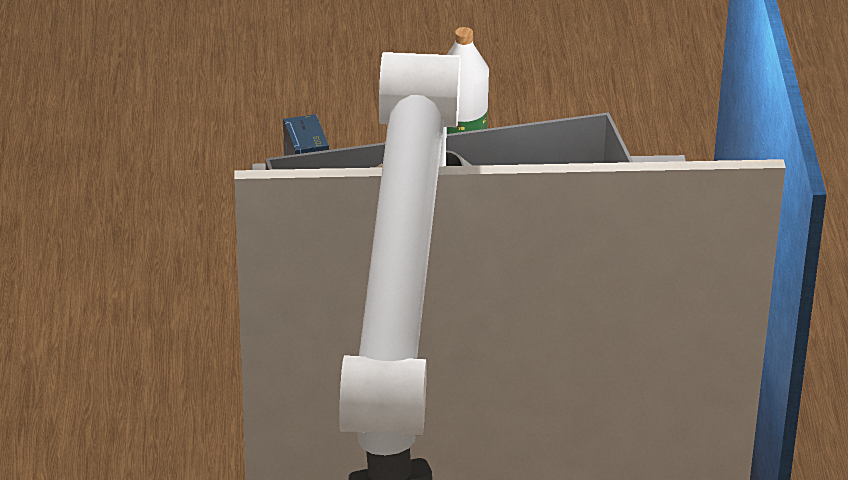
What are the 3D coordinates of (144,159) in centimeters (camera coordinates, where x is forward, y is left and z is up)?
(657.2, 64.5, 18.6)

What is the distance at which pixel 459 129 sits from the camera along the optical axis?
4.893 metres

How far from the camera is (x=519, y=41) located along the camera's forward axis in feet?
22.840

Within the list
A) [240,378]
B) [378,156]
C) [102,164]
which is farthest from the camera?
[102,164]

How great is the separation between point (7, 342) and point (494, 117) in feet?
4.393

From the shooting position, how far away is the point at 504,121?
670.4cm

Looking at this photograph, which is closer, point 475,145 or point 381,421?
point 381,421

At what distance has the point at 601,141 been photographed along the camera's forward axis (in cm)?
491.1

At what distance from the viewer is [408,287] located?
3.852 metres

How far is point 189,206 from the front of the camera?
643.7 cm

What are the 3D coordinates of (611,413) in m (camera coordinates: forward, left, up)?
(4.381, -0.289, -0.267)

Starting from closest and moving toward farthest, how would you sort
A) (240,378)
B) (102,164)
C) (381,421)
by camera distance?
(381,421) → (240,378) → (102,164)

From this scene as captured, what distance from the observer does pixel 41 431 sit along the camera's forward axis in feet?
19.188

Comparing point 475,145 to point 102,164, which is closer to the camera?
point 475,145

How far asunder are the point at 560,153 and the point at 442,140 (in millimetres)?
841

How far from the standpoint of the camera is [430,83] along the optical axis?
13.116 ft

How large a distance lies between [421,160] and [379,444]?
41.4 centimetres

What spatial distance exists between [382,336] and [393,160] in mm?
280

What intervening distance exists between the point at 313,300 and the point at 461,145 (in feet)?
2.359

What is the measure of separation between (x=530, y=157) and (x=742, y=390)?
718 mm

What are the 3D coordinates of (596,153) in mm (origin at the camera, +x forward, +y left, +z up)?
(4925, -299, 150)

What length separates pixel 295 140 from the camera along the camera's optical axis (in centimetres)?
481.5

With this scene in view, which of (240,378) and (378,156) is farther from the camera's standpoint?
(240,378)
